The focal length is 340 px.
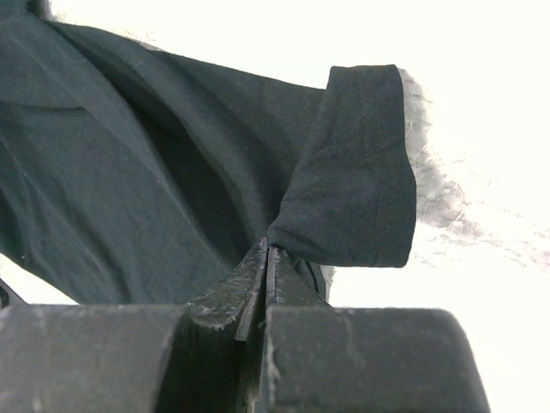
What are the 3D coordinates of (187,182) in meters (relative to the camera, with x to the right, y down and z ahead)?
(-0.068, -0.016, 0.245)

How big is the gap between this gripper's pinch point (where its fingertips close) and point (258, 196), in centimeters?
7.7

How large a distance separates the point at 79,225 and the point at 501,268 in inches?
13.76

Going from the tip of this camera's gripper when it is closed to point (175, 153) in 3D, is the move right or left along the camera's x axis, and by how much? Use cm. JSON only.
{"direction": "left", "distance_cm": 7.2}

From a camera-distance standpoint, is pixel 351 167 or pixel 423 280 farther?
pixel 423 280

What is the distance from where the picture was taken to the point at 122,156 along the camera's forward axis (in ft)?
0.946

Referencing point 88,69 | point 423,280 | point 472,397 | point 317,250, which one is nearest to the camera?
point 472,397

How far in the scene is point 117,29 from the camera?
10.66 inches

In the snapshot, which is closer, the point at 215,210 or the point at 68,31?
the point at 215,210

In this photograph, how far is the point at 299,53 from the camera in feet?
0.675

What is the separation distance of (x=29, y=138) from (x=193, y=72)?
0.729 feet

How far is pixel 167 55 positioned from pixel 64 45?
0.093 meters

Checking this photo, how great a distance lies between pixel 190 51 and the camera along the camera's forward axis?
242mm

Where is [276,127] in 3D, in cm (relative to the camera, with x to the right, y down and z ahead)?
(-0.4, -4.9, 21.7)

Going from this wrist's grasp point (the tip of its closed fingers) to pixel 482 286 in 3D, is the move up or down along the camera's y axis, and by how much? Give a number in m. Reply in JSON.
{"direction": "down", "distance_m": 0.027}

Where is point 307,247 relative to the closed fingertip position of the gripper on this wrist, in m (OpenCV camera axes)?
(0.017, 0.001, 0.004)

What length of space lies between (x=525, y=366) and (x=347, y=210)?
140 millimetres

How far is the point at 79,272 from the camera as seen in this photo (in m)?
0.353

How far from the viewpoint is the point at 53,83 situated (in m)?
0.296

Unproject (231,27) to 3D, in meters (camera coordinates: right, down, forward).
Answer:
(-0.033, -0.117, 0.223)

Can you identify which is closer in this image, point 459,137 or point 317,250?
point 317,250

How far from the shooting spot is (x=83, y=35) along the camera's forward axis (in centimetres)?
26.2

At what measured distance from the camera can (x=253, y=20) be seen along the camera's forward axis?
0.703 feet

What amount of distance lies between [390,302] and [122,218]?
23.5 cm

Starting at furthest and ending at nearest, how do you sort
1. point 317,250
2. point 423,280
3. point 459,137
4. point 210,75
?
point 210,75
point 423,280
point 459,137
point 317,250

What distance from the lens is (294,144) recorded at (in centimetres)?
21.4

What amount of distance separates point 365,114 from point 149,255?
0.221 meters
